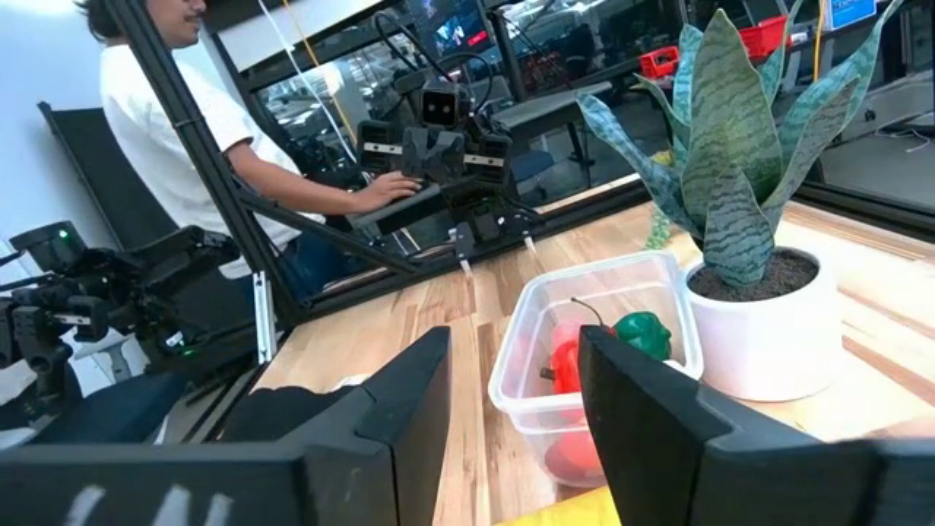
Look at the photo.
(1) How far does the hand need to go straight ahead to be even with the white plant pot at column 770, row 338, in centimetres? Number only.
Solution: 16
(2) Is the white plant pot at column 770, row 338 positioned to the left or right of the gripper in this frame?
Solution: right
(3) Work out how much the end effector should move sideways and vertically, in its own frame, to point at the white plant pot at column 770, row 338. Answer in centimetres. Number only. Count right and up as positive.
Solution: 17, -9
